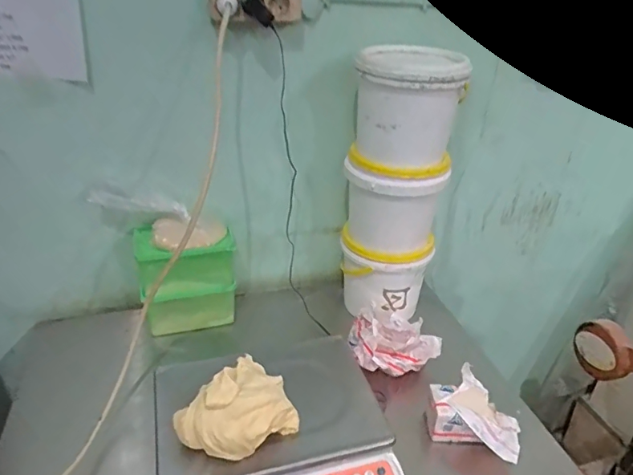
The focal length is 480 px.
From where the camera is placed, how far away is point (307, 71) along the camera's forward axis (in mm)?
938

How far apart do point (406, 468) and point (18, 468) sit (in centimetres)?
92.8

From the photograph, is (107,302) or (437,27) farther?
(107,302)

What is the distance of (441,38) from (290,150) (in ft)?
1.277

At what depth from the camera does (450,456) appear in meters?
0.814

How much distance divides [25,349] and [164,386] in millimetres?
542

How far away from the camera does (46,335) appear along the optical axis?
3.511 ft

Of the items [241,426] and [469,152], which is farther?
[469,152]

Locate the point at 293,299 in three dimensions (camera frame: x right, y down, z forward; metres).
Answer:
(-0.053, 0.140, 1.083)

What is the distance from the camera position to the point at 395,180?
2.884 ft

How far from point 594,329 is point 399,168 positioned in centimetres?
55.3

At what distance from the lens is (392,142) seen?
845mm

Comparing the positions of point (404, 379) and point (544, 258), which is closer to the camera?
point (404, 379)

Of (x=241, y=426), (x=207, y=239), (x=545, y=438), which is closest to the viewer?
(x=241, y=426)

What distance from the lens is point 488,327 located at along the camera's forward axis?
4.808 feet

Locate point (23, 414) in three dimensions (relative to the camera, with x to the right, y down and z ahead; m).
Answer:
(-0.688, 0.416, 1.126)

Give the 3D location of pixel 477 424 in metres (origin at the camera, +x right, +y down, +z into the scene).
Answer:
(0.259, 0.301, 0.769)

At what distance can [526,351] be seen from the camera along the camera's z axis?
1570mm

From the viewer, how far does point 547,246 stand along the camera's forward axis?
136.2cm

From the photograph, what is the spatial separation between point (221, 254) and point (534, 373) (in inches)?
47.28

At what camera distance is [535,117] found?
1.153 m

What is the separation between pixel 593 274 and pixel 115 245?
1352 millimetres

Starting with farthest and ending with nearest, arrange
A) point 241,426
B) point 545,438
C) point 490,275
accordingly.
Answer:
point 490,275
point 545,438
point 241,426
